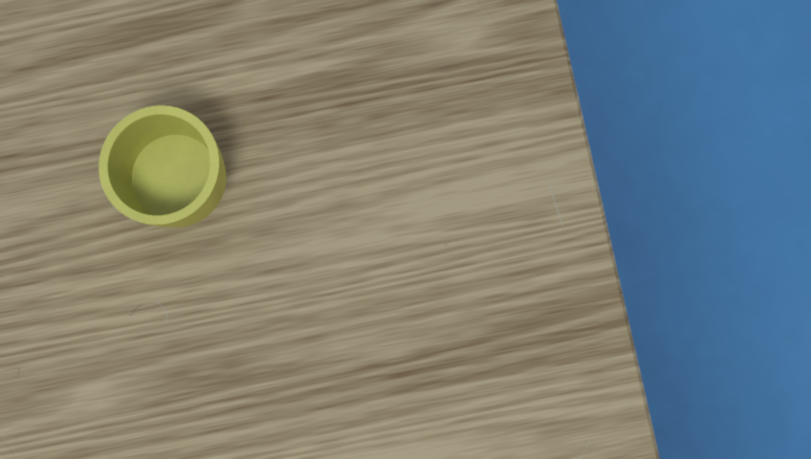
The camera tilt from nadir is 8°.
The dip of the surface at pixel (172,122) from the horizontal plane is 85°.
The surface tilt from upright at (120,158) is 6°.
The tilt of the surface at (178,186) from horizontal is 0°.
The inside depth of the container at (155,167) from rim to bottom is 3.0 centimetres.
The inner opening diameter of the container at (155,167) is 4.9 centimetres.
